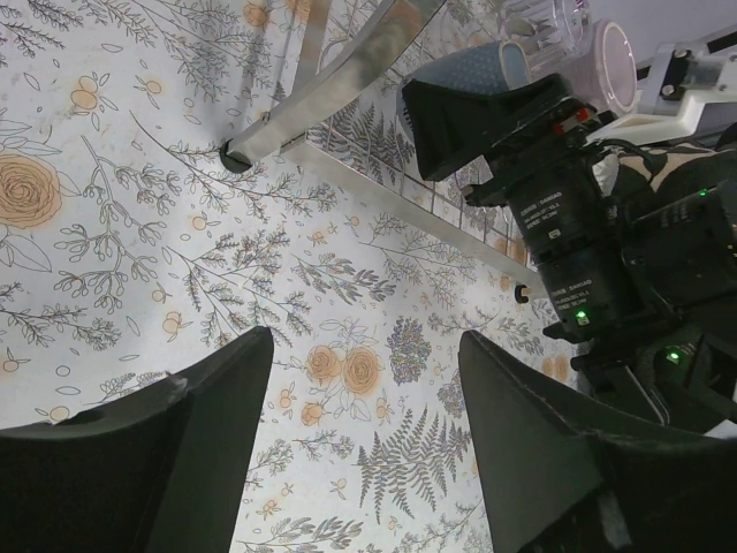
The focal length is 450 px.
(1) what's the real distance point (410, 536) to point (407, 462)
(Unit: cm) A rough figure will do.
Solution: 7 cm
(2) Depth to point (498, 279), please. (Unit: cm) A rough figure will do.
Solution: 52 cm
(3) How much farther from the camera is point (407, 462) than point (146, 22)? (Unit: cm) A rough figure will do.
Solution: 12 cm
